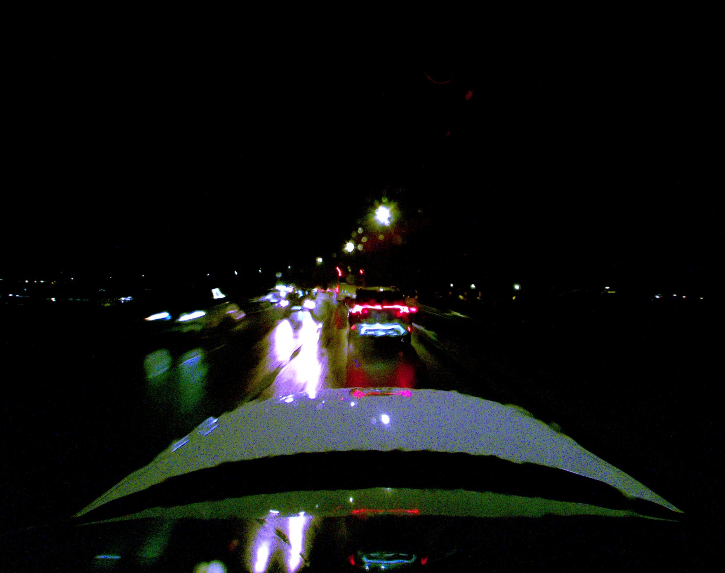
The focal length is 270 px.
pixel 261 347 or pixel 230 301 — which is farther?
pixel 230 301

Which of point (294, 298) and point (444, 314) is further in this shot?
point (294, 298)

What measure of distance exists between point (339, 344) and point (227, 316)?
16.7 ft

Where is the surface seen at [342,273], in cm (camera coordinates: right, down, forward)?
(-213, -92, 2267)

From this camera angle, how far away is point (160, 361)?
7908mm

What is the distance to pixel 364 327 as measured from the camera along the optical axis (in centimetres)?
632

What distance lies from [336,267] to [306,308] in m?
7.82

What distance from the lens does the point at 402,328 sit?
6.40 m

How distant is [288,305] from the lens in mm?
15192

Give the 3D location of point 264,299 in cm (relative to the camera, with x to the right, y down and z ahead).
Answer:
(-923, 132, 2435)

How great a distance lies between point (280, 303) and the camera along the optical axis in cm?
1535

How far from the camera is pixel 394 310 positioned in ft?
21.2

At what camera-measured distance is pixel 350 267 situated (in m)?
22.8

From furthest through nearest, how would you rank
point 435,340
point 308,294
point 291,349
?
point 308,294, point 435,340, point 291,349

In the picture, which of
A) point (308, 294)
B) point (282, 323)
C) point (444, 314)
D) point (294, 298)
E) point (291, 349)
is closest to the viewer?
point (291, 349)

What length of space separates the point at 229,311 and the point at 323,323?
3390 millimetres

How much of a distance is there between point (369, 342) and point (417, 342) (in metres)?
1.27

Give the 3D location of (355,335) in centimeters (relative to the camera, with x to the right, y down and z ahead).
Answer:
(-29, 116, 634)

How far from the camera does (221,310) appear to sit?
9.33 meters

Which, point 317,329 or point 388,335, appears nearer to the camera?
point 388,335

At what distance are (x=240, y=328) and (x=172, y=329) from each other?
95.2 inches

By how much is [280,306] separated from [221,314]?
19.9 feet

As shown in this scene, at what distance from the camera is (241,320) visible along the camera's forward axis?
10729 millimetres
